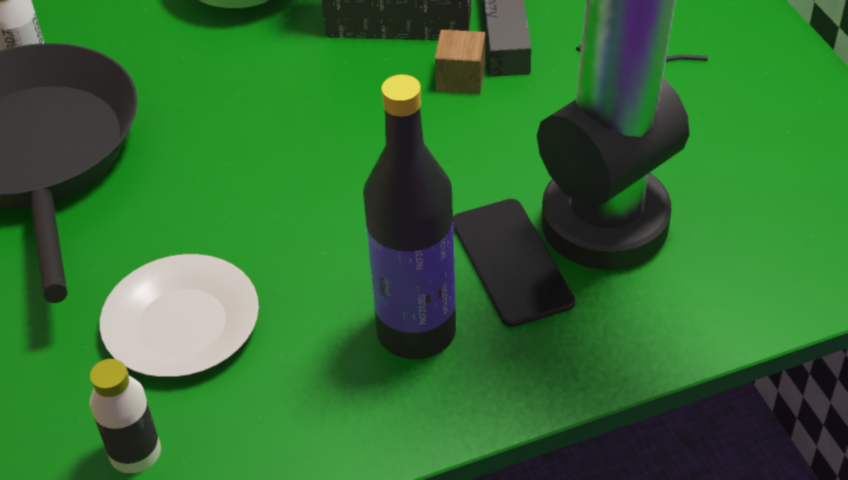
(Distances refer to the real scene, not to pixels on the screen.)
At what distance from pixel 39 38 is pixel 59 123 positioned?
123 mm

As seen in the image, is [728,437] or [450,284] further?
[728,437]

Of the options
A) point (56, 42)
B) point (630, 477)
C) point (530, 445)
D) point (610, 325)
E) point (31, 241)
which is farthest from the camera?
point (630, 477)

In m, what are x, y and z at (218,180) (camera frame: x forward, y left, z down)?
(1.443, 0.217, -0.063)

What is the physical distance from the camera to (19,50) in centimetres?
153.6

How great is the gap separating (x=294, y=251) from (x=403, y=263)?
0.227m

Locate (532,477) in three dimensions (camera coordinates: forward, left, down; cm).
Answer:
(192.2, -15.3, 33.5)

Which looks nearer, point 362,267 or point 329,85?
point 362,267

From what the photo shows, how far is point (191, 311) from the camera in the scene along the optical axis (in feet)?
4.319

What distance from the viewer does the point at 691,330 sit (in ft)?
4.212

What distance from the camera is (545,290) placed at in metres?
1.313

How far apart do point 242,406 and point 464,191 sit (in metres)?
0.339

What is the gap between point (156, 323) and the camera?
4.290ft

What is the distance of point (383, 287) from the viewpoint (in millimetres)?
1211

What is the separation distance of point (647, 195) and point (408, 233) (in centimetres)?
31.9

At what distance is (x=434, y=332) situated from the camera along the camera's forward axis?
1250 mm

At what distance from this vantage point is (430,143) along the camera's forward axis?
4.823 feet
